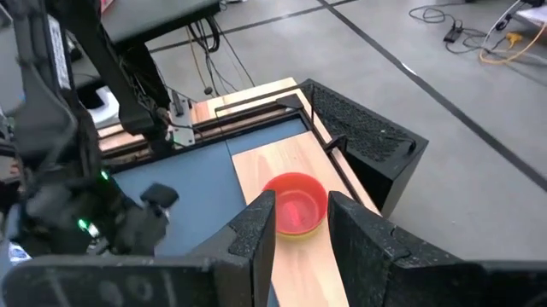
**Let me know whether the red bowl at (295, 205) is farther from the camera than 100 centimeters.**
no

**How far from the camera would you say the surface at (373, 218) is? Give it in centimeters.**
about 7.9 centimeters

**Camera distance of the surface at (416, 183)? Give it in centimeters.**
about 150.4 centimeters

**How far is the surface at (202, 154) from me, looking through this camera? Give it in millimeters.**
about 698 millimeters

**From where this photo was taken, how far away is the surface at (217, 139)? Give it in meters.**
about 0.712 meters

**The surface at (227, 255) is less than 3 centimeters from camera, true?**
no

